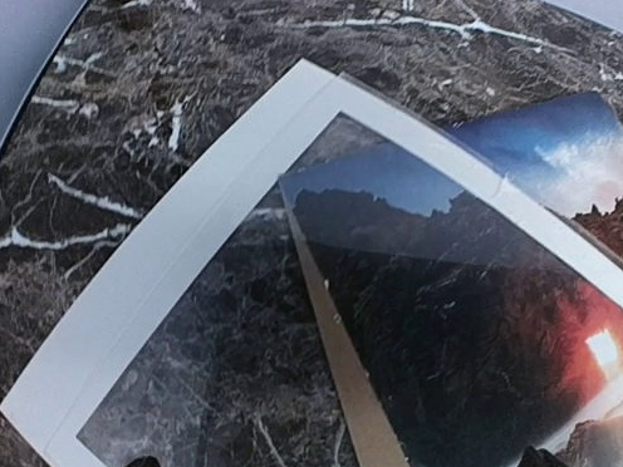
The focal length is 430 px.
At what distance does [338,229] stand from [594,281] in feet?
0.57

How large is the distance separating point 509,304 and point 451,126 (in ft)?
0.41

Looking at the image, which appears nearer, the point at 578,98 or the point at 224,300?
the point at 224,300

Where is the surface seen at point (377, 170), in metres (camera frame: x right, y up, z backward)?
(0.040, 0.039, -0.261)

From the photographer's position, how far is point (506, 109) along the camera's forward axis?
0.983 ft

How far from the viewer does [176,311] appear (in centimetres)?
22.1

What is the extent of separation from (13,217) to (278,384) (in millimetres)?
201

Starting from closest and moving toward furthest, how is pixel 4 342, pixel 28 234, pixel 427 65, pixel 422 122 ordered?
1. pixel 4 342
2. pixel 28 234
3. pixel 422 122
4. pixel 427 65

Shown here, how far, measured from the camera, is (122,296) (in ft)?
0.73

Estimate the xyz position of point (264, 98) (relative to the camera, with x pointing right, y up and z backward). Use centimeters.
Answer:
(-3.2, 9.1, -28.1)

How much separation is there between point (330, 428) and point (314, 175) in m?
0.14

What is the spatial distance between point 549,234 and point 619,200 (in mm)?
86

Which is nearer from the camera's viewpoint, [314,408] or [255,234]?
[314,408]

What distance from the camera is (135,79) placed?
0.931 ft

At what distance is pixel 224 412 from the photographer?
0.665ft

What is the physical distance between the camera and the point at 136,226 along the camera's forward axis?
0.24m

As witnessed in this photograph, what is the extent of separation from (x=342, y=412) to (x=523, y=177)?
19.3 centimetres

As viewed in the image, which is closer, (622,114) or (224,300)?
(224,300)

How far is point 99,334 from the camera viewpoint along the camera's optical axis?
213 millimetres

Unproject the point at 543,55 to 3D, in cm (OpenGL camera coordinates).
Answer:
(20.8, 16.5, -33.1)

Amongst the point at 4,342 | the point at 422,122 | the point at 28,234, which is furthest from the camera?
the point at 422,122

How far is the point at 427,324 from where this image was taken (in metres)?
0.22

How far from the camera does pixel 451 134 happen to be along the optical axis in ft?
0.91
